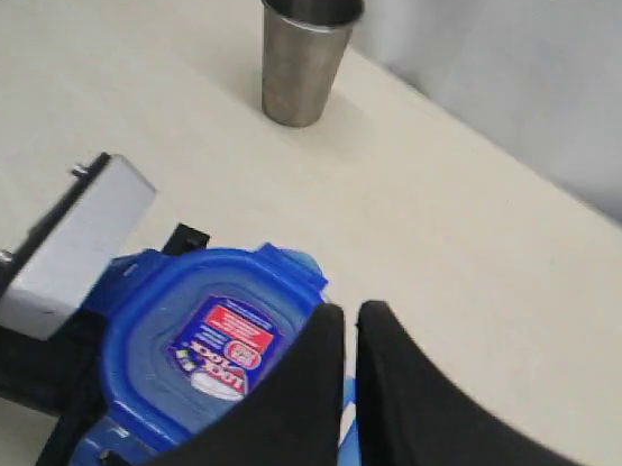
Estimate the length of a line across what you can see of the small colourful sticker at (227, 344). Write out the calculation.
Real size ≈ 3.7 cm
Edge pixels: (195, 386), (255, 309)
Size in the image = √((255 - 195)² + (386 - 309)²) = 98 px
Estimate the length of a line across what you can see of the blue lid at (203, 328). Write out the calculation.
Real size ≈ 9.4 cm
Edge pixels: (113, 418), (282, 250)
Size in the image = √((282 - 113)² + (418 - 250)²) = 238 px
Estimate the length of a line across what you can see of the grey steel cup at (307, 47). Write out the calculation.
Real size ≈ 7.0 cm
Edge pixels: (264, 48), (345, 47)
Size in the image = √((345 - 264)² + (48 - 47)²) = 81 px
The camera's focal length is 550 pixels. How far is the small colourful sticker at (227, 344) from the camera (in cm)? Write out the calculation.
Distance from the camera = focal length × real size / size in the image = 550 × 3.7 / 98 = 20.8 cm
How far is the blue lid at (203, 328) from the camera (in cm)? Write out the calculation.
Distance from the camera = focal length × real size / size in the image = 550 × 9.4 / 238 = 21.7 cm
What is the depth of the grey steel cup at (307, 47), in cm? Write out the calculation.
Distance from the camera = focal length × real size / size in the image = 550 × 7.0 / 81 = 47.5 cm
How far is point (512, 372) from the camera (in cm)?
42.5
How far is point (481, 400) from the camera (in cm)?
40.6
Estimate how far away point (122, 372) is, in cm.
20.1
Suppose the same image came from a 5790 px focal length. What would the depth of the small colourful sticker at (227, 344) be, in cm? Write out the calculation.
Distance from the camera = focal length × real size / size in the image = 5790 × 3.7 / 98 = 218.6 cm
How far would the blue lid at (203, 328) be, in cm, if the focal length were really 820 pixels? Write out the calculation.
Distance from the camera = focal length × real size / size in the image = 820 × 9.4 / 238 = 32.4 cm
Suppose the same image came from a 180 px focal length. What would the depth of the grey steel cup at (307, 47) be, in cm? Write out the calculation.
Distance from the camera = focal length × real size / size in the image = 180 × 7.0 / 81 = 15.6 cm
